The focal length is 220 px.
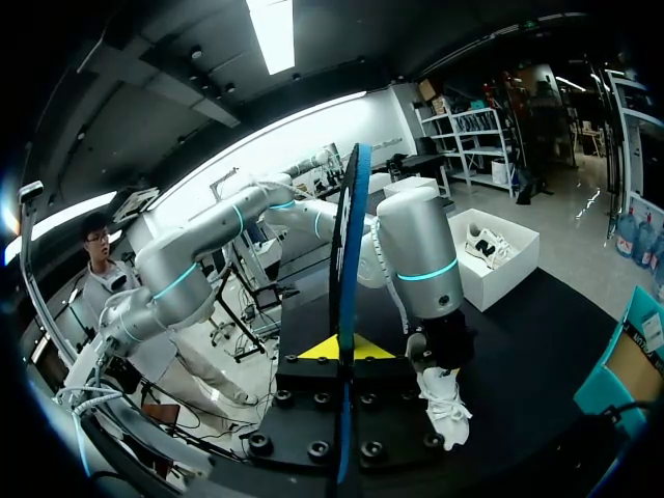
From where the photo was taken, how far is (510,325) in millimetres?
461

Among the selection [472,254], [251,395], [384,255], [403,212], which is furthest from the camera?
[251,395]

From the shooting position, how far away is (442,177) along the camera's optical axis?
11.233 ft

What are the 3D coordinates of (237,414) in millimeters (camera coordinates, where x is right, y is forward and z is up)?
(-909, 1262, -1308)

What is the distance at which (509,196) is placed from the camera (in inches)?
104.33

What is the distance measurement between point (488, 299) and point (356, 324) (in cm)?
44.9

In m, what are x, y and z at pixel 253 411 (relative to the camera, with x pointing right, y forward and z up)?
(-0.741, 1.275, -1.231)

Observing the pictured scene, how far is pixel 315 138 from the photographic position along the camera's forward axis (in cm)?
405.0

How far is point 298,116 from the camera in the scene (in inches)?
150.57

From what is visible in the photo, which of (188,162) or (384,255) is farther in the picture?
(188,162)

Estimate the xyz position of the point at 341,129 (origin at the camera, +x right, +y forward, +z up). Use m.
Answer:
(-0.123, 4.063, 2.669)

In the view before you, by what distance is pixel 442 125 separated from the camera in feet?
12.276

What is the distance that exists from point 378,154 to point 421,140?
0.991m

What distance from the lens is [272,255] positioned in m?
2.508

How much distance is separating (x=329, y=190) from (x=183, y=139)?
11.763 feet

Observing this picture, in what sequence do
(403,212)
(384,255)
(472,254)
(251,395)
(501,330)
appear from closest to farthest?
(403,212) < (384,255) < (501,330) < (472,254) < (251,395)

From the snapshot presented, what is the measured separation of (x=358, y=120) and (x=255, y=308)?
416.5cm

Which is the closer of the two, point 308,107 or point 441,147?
point 308,107

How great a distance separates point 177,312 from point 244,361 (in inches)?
77.58

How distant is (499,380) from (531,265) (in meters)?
0.415

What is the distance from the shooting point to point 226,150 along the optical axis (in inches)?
146.69

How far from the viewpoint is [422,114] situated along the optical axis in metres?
3.974

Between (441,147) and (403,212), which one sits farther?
(441,147)
